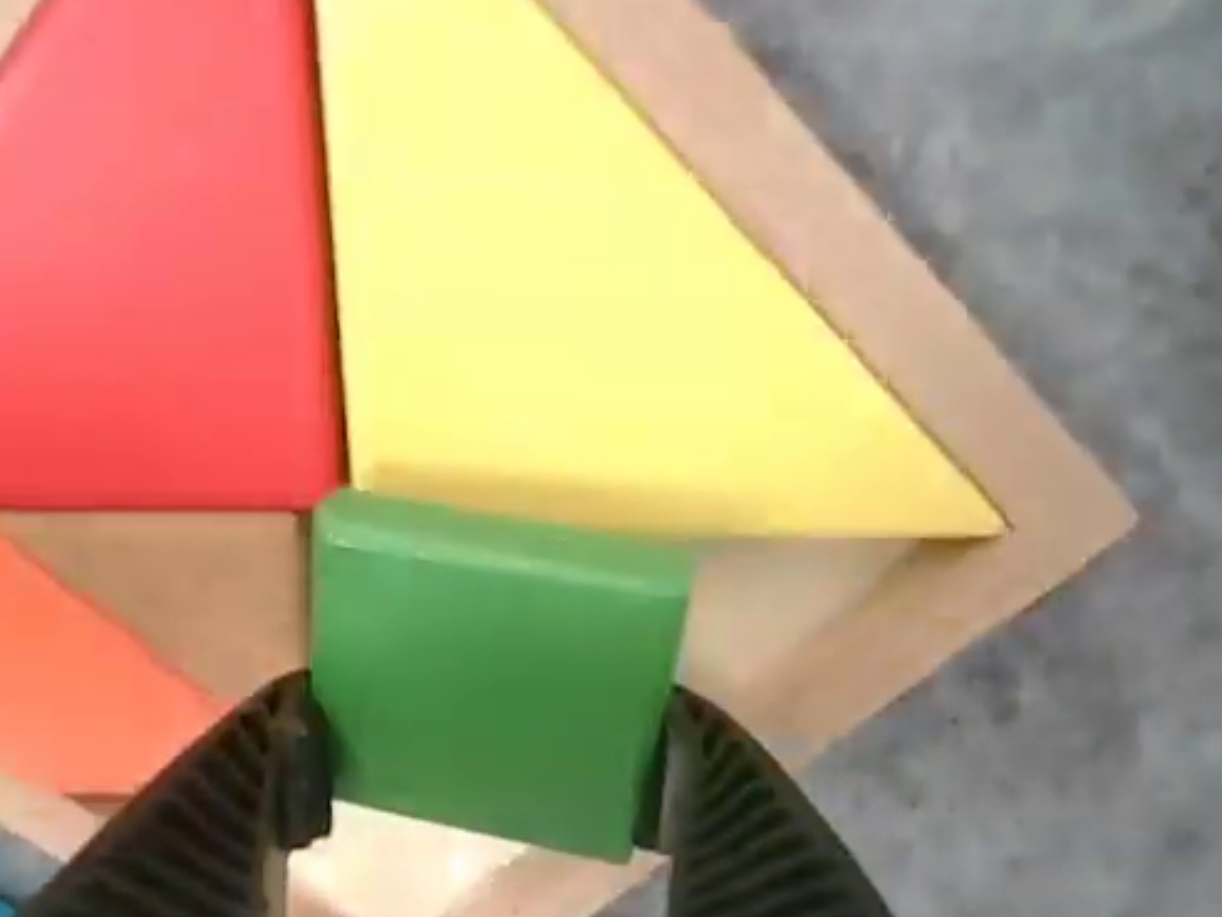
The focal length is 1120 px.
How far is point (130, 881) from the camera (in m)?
0.09
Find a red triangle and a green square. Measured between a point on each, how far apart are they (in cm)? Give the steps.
Red triangle: at (73, 291), depth ≈ 11.1 cm
Green square: at (487, 672), depth ≈ 11.4 cm
Gap across the image ≈ 5.6 cm
Depth gap = 11.4 - 11.1 = 0.3 cm
Straight-line distance = sqrt(gap across the image^2 + depth gap^2) = sqrt(5.6^2 + 0.3^2) = 5.6 cm
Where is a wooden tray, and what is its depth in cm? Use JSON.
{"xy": [1037, 526], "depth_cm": 12.3}
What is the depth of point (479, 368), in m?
0.12
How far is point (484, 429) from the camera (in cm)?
11.9
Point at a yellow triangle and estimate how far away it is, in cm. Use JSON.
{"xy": [566, 291], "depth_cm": 11.2}
